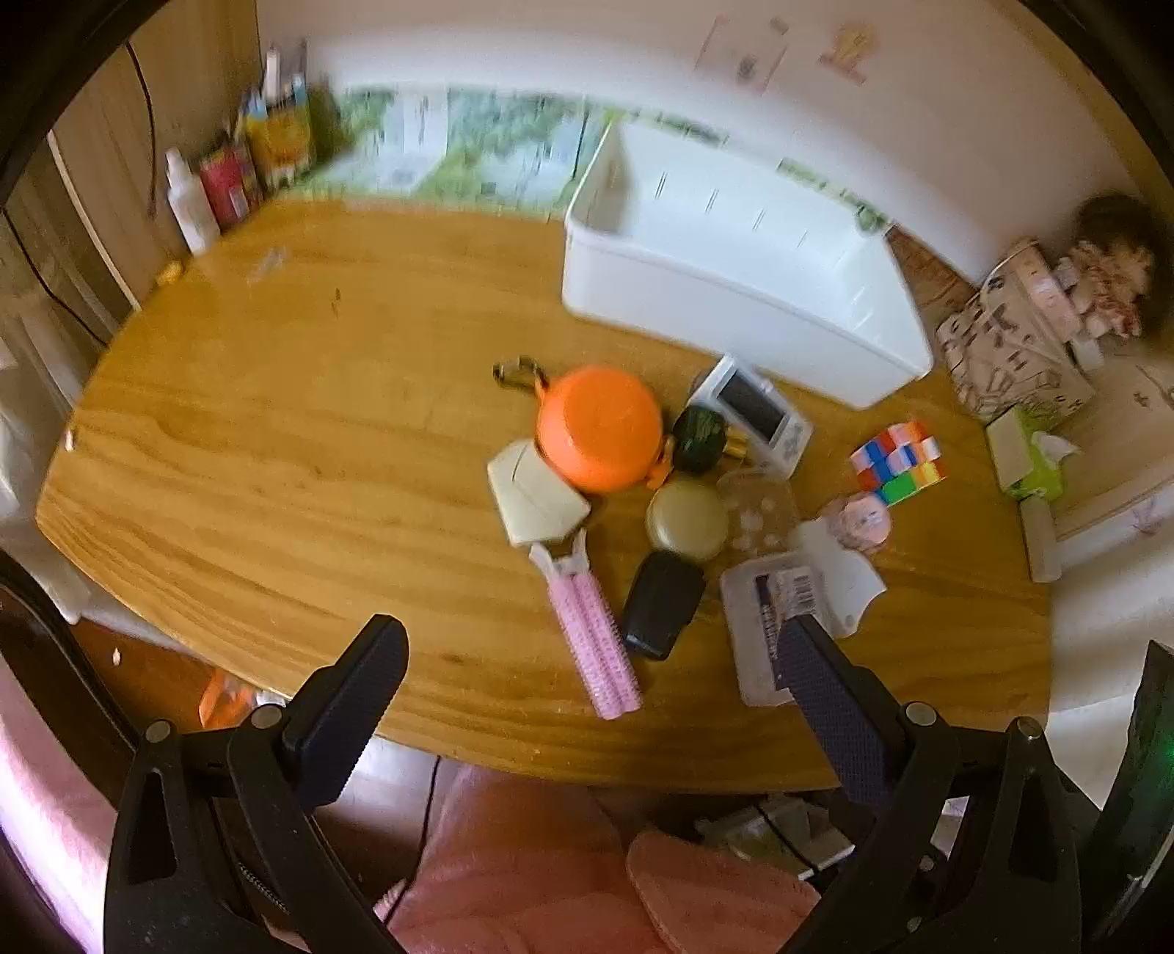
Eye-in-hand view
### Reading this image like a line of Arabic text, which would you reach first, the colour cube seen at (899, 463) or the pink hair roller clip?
the colour cube

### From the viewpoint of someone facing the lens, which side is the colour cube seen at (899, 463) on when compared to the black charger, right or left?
left

